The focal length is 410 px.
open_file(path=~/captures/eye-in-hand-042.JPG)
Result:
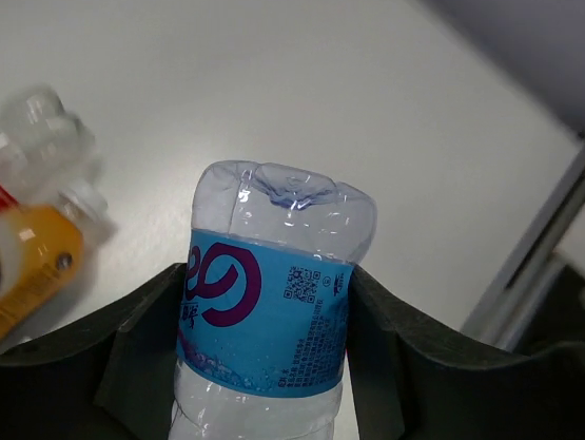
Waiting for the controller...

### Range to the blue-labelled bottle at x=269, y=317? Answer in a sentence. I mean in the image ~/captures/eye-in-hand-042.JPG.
The image puts the blue-labelled bottle at x=269, y=317 at a depth of 4.3 inches.

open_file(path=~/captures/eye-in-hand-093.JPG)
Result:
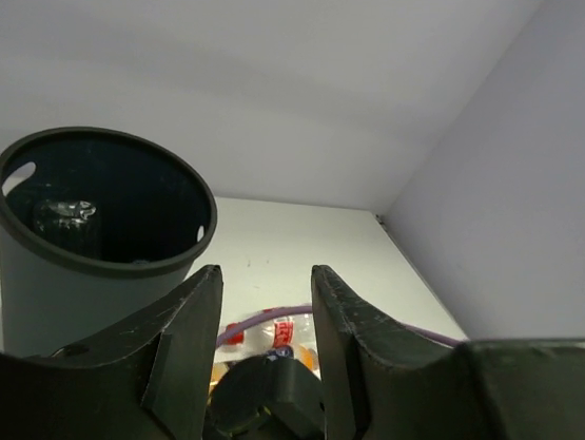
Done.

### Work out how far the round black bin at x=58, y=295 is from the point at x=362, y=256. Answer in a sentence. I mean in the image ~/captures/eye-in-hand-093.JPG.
The direct distance between the round black bin at x=58, y=295 and the point at x=362, y=256 works out to 27.8 inches.

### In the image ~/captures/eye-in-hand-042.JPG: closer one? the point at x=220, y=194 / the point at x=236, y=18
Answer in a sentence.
Checking the point at x=220, y=194 against the point at x=236, y=18, the one with less depth is the point at x=220, y=194.

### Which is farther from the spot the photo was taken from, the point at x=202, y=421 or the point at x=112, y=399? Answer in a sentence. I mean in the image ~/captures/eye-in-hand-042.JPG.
Looking at the point at x=202, y=421 and the point at x=112, y=399, the one further back is the point at x=202, y=421.

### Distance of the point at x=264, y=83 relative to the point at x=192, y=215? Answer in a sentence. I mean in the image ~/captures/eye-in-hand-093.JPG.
distance from the point at x=192, y=215 to the point at x=264, y=83 is roughly 15.7 inches

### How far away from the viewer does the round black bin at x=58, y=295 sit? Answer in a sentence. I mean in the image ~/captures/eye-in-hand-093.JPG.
Seen from the camera, the round black bin at x=58, y=295 lies at a depth of 12.5 inches.

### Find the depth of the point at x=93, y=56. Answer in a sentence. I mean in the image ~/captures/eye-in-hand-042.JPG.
The camera sees the point at x=93, y=56 at a depth of 14.5 inches.

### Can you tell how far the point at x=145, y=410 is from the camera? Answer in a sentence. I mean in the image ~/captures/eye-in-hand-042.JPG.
The distance between the lens and the point at x=145, y=410 is 3.8 inches.

